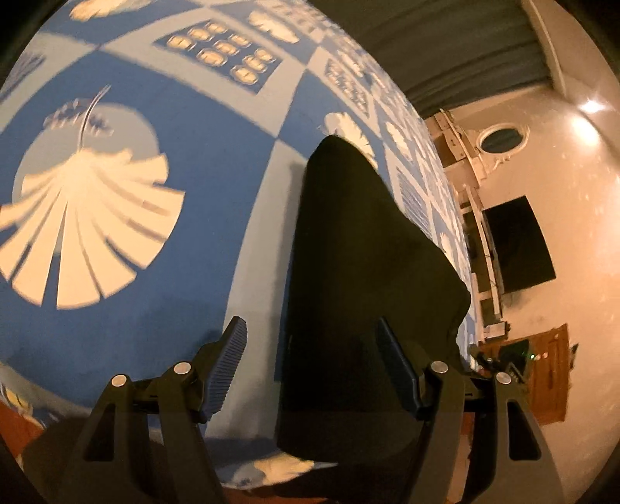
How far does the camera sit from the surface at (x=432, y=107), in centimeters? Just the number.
238.2

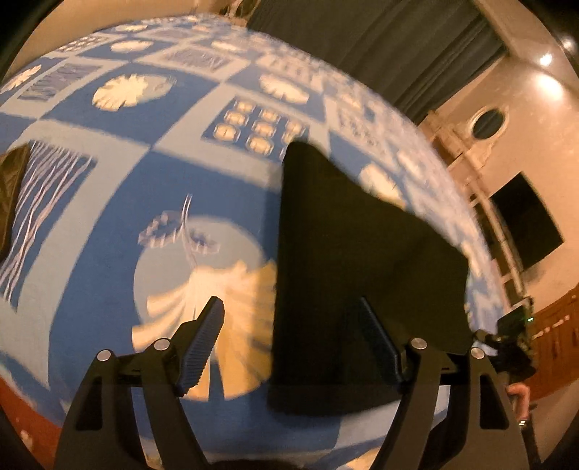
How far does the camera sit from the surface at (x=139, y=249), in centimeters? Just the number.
13.2

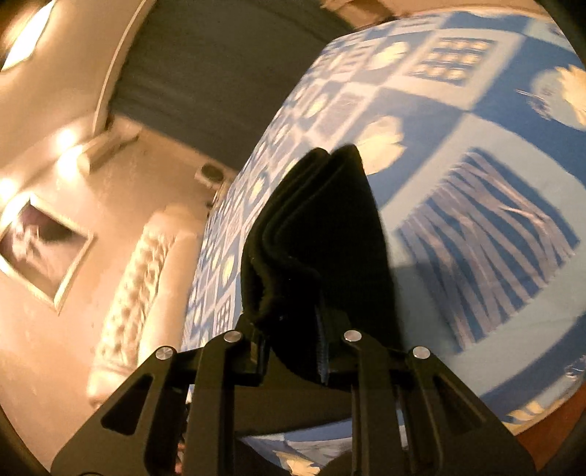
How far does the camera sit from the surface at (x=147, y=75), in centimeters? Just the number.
197.5

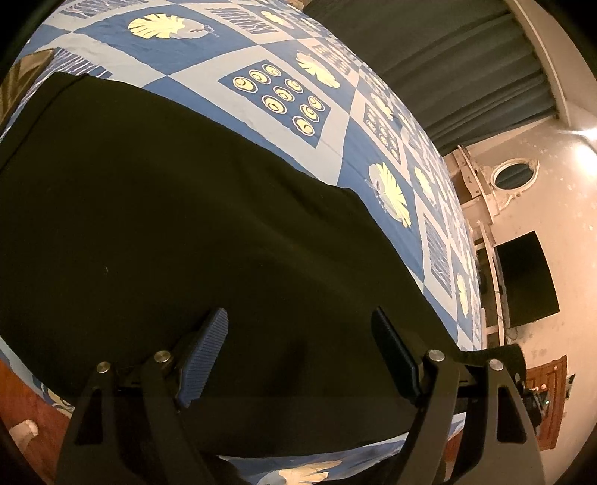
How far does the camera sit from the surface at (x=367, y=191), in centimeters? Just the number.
29.4

